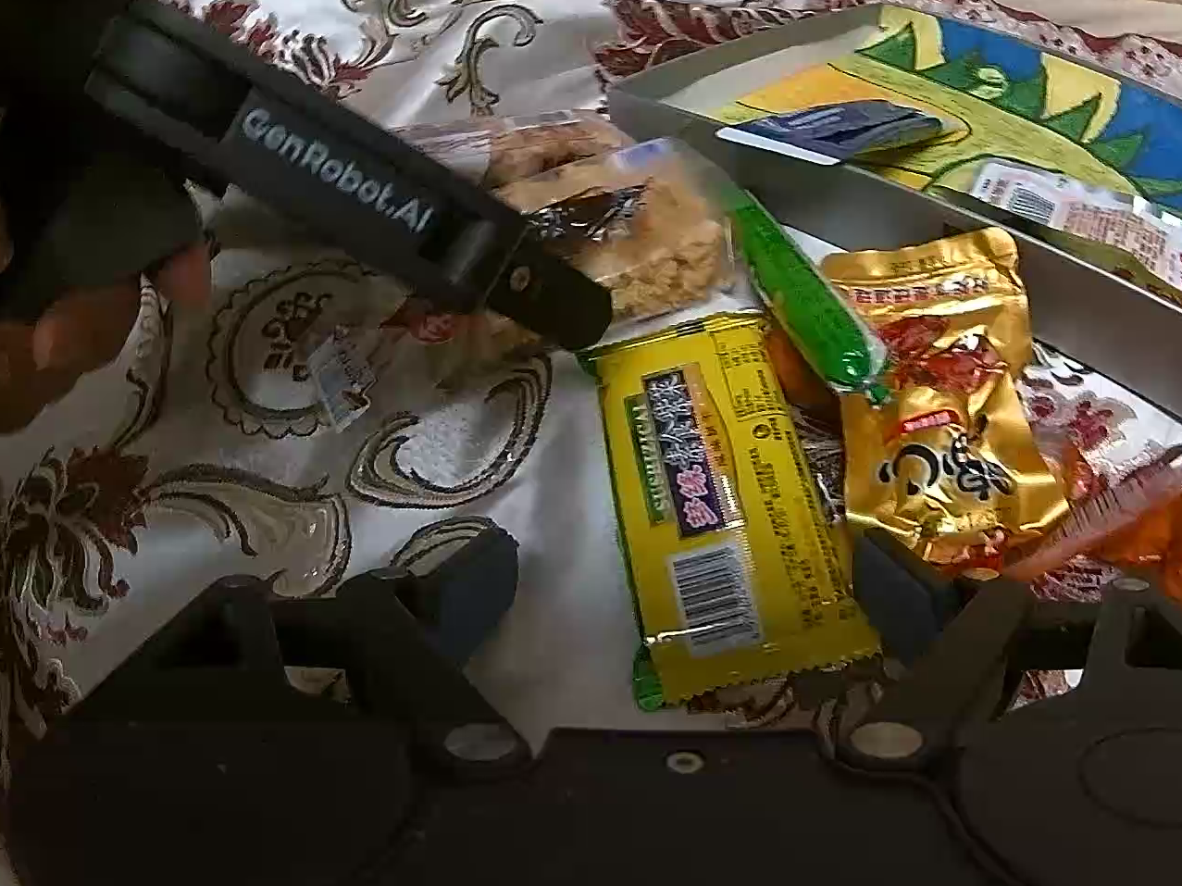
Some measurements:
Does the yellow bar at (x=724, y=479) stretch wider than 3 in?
No.
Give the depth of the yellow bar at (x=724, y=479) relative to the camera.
~6.9 in.
